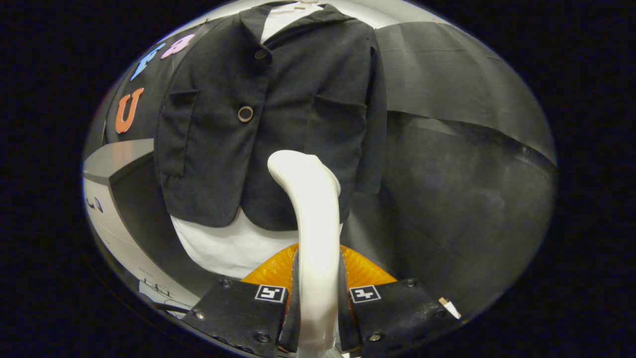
**Would you say the spot at pixel (229,193) sits under 30 cm away from the camera? Write 1 for yes and 0 for no.**
1

**Would you say the white garment steamer at (311,219) sits under 8 cm away from the camera? Write 1 for yes and 0 for no.**
0

**Would you say the dark jacket at (268,114) sits under 40 cm away from the camera? Write 1 for yes and 0 for no.**
1

**Would you say the spot at pixel (384,290) sits under 12 cm away from the camera? Write 1 for yes and 0 for no.**
1

